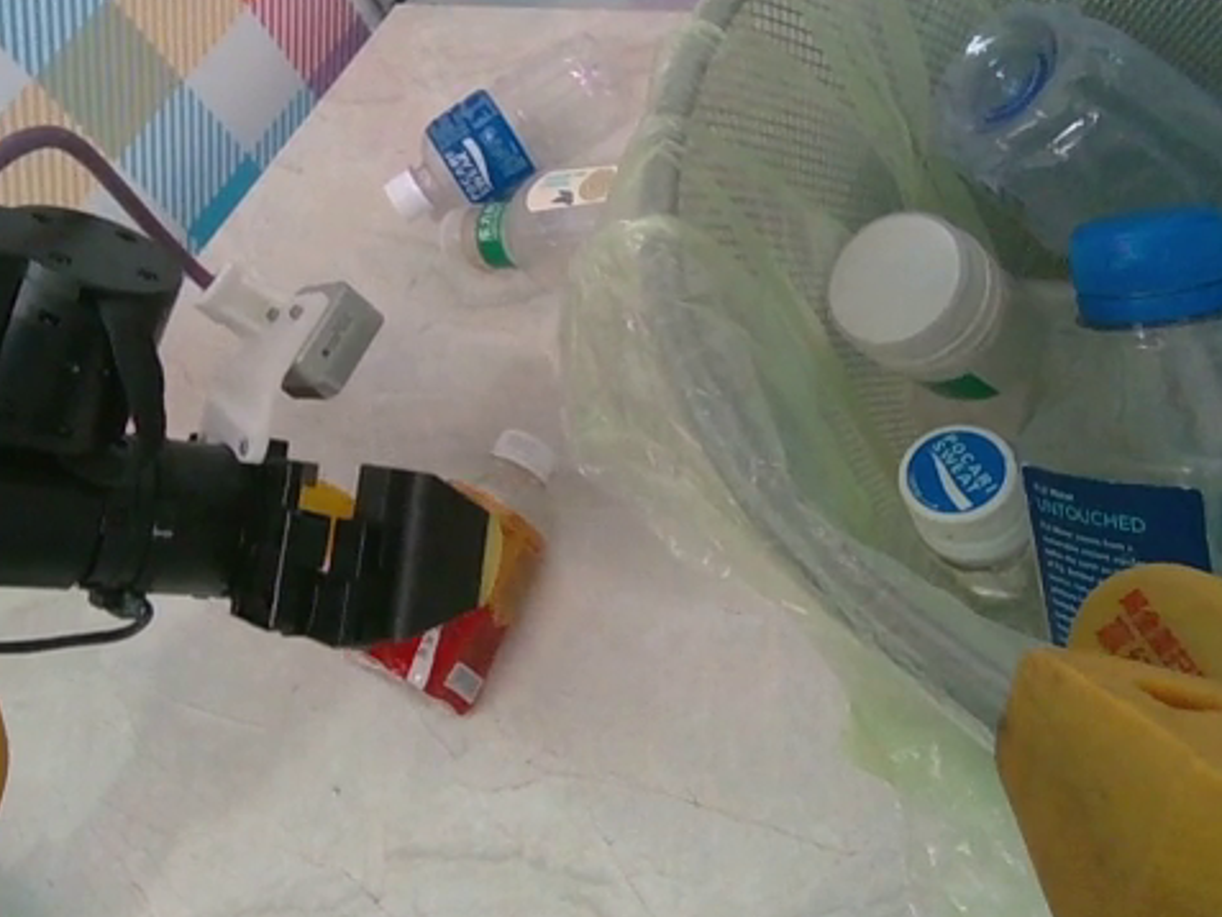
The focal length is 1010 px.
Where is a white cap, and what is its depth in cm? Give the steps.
Location: (959, 472)
Opposite edges: (938, 432), (997, 565)
Size in the image = sqrt((997 - 938)^2 + (565 - 432)^2) = 145 px
Physical size ≈ 3.7 cm
Distance from the camera = focal length * physical size / size in the image = 1010 * 3.7 / 145 = 25.8 cm
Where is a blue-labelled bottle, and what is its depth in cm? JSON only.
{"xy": [1169, 439], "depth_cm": 22.4}
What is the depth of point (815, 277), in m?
0.260
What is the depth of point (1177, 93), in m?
0.254
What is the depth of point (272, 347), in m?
0.387
